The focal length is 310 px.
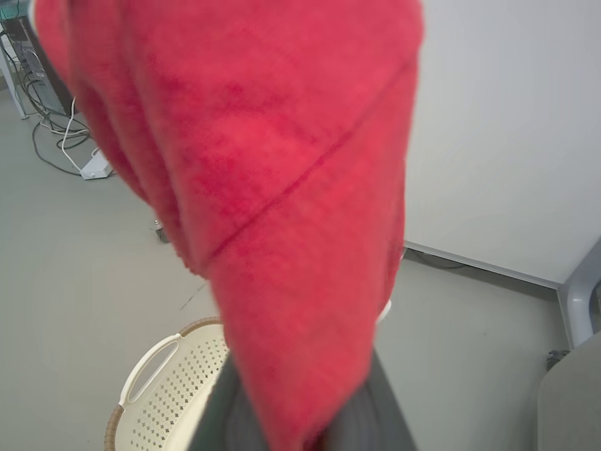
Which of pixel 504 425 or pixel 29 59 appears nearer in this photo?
pixel 504 425

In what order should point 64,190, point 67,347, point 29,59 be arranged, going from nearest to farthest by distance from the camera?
1. point 67,347
2. point 64,190
3. point 29,59

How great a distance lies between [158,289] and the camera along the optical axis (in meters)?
0.724

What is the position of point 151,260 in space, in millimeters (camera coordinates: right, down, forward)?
(-386, 90, 792)

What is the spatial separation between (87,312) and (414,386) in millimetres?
704

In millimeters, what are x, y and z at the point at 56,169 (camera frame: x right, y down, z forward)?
(-922, -212, 1138)

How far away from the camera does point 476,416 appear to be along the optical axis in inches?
19.86

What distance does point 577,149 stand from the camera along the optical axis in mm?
451

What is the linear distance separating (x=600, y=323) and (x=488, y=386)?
0.848 feet

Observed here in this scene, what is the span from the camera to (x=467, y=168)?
1.794 feet

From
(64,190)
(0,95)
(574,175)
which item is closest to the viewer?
(574,175)

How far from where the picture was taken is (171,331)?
0.640m

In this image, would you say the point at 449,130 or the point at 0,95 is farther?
the point at 0,95

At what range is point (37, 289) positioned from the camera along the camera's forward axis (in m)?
0.730

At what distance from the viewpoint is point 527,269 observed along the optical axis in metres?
0.617

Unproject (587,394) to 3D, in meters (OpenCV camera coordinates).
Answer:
(0.321, 0.189, 0.319)

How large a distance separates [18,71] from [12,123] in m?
0.283

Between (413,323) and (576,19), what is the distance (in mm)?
562

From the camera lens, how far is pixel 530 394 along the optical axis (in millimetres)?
525

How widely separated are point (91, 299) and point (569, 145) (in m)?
0.987

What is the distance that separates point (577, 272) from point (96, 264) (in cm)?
109.4

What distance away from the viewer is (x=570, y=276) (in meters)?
0.586

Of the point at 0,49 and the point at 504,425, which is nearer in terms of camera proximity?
the point at 504,425
